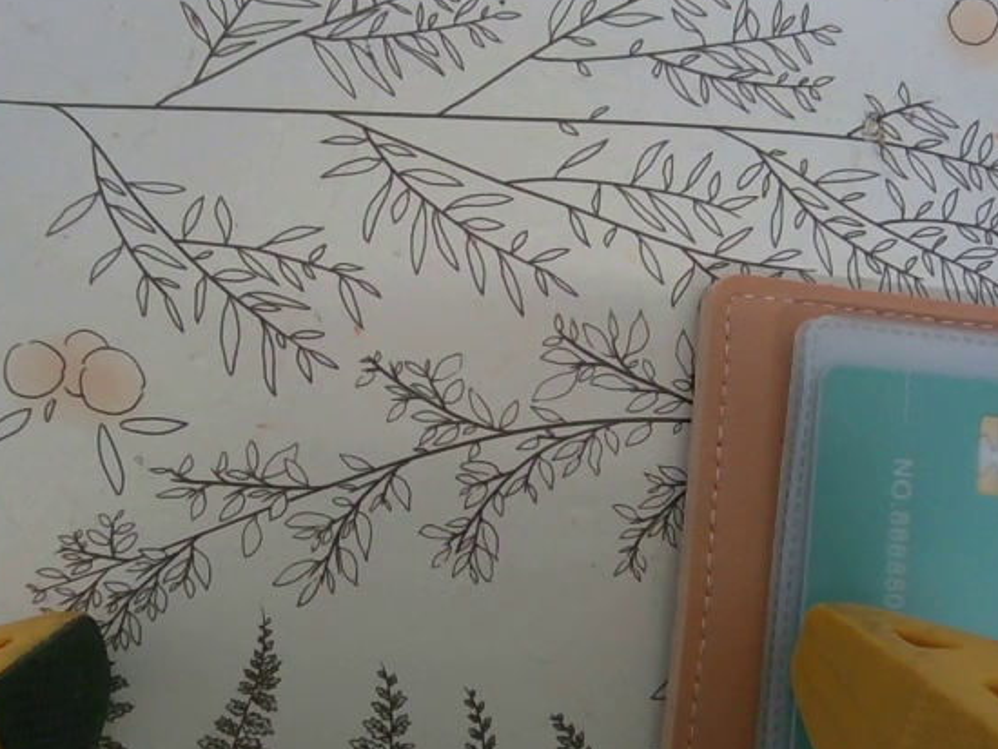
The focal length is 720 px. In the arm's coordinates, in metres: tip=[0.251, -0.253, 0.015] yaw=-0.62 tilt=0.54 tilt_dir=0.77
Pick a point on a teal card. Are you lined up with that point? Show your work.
Teal card: pixel (915, 532)
Spot straight below the gripper: (442, 631)
Error right in the picture ≈ 0.065 m
Error up in the picture ≈ 0.013 m
Picture right, in the arm's axes = (cos(yaw), sin(yaw)) = (cos(-0.62), sin(-0.62)) = (0.814, -0.581)
Picture up, in the arm's axes = (-sin(yaw), cos(yaw)) = (0.581, 0.814)
Move = error right × picture right + error up × picture up = 0.065 × (0.814, -0.581) + 0.013 × (0.581, 0.814) = (0.060, -0.027) m
Target = tip + move = (0.251, -0.253) + (0.060, -0.027) = (0.311, -0.280) m
Length of the move = √(0.060² + (-0.027)²) = 0.066 m
Lined up (within 0.02 m)? 0.066 ≥ 0.02, so no
